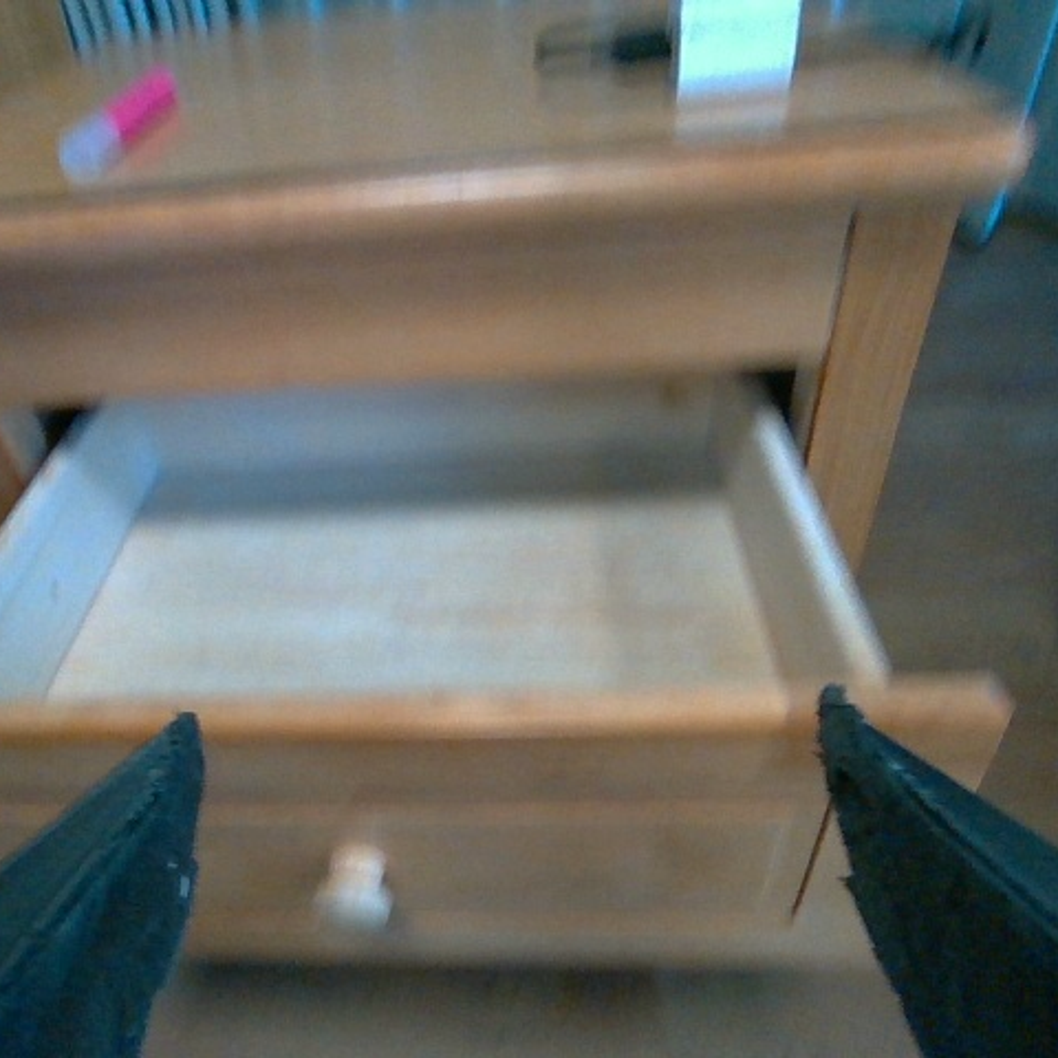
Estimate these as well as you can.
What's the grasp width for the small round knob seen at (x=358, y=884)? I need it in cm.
Approximately 2.3 cm.

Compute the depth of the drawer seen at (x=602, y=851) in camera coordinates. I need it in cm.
Roughly 27.5 cm.

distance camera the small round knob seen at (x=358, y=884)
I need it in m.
0.283 m or so.

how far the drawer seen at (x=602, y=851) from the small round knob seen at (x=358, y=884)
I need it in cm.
I'd say 7.9 cm.

